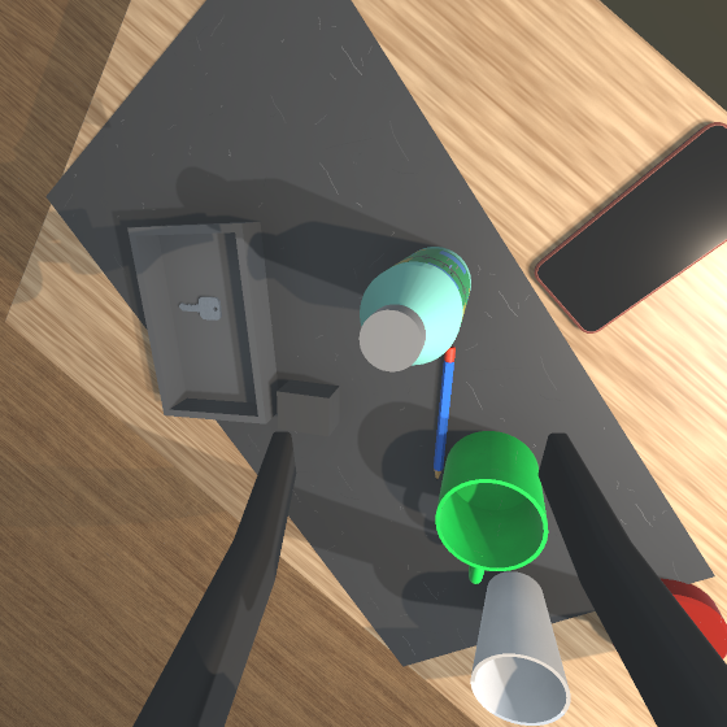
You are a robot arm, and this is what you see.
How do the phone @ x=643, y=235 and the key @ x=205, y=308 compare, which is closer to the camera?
the phone
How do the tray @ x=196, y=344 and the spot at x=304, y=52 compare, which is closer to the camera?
the spot at x=304, y=52
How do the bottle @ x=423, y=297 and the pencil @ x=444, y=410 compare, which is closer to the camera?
the bottle
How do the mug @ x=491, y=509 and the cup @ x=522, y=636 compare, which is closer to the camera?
the cup
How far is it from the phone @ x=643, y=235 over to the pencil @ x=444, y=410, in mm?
192 millimetres
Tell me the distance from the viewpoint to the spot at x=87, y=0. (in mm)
1103 millimetres
